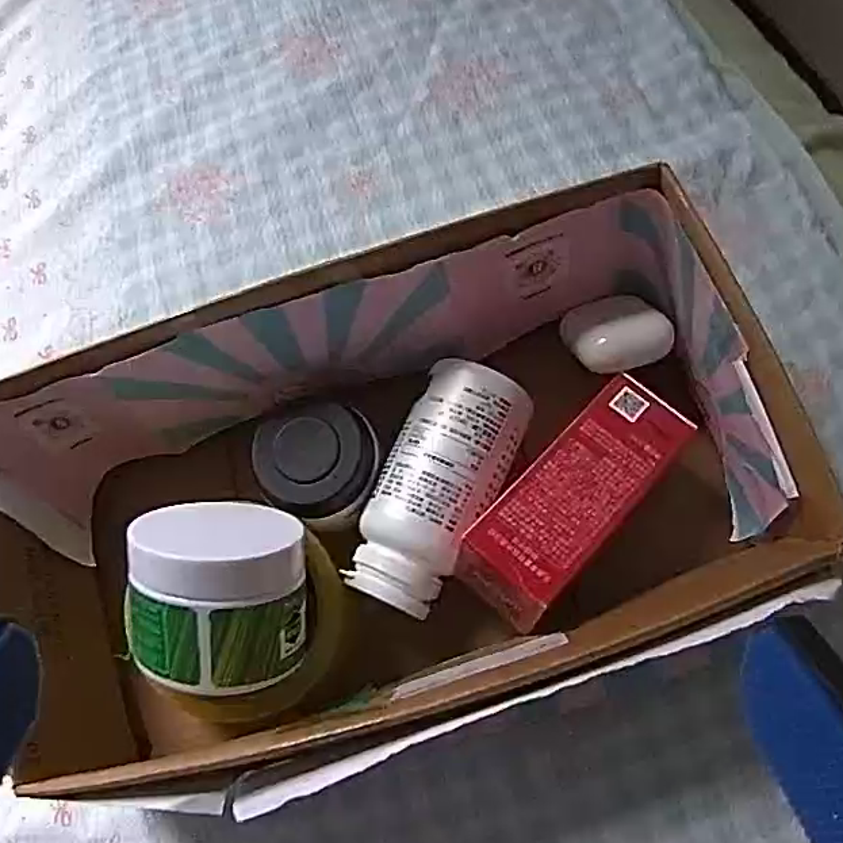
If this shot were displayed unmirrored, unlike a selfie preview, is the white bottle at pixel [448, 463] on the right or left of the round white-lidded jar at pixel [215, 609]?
Right.
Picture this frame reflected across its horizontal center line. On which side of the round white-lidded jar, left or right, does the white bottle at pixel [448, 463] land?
Right.
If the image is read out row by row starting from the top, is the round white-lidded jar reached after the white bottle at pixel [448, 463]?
Yes.
